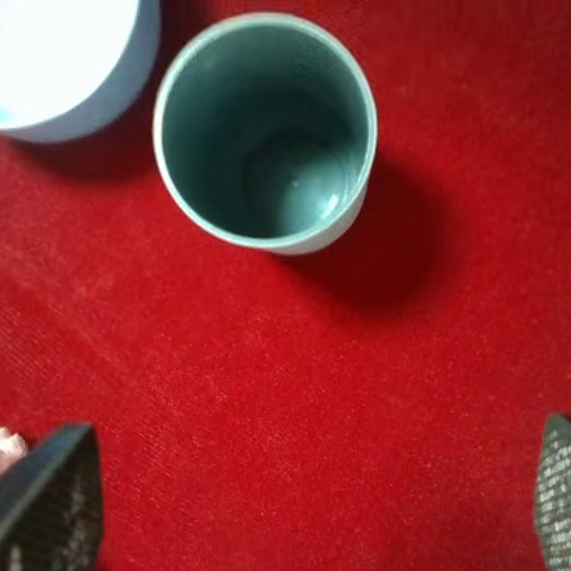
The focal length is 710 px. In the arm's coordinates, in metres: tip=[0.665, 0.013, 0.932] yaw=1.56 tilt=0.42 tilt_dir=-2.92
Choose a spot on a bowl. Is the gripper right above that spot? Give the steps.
Bowl: at (31, 61)
Going straight down, the gripper lands at: (344, 365)
Error right in the image ~ -0.142 m
Error up in the image ~ 0.140 m
Image right, in the arm's axes = (cos(yaw), sin(yaw)) = (cos(1.56), sin(1.56)) = (0.011, 1.000)
Image up, in the arm's axes = (-sin(yaw), cos(yaw)) = (-1.000, 0.011)
Move = error right * image right + error up * image up = -0.142 * (0.011, 1.000) + 0.140 * (-1.000, 0.011) = (-0.142, -0.140) m
New position = tip + move = (0.665, 0.013) + (-0.142, -0.140) = (0.523, -0.127) m
Length of the move = sqrt((-0.142)**2 + (-0.140)**2) = 0.199 m
Lined up (within 0.02 m)? 0.199 >= 0.02, so no
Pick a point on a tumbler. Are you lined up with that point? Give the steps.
Tumbler: at (264, 156)
Going straight down, the gripper lands at: (344, 365)
Error right in the image ~ -0.034 m
Error up in the image ~ 0.095 m
Image right, in the arm's axes = (cos(yaw), sin(yaw)) = (cos(1.56), sin(1.56)) = (0.011, 1.000)
Image up, in the arm's axes = (-sin(yaw), cos(yaw)) = (-1.000, 0.011)
Move = error right * image right + error up * image up = -0.034 * (0.011, 1.000) + 0.095 * (-1.000, 0.011) = (-0.095, -0.033) m
New position = tip + move = (0.665, 0.013) + (-0.095, -0.033) = (0.570, -0.020) m
Length of the move = sqrt((-0.095)**2 + (-0.033)**2) = 0.101 m
Lined up (within 0.02 m)? 0.101 >= 0.02, so no
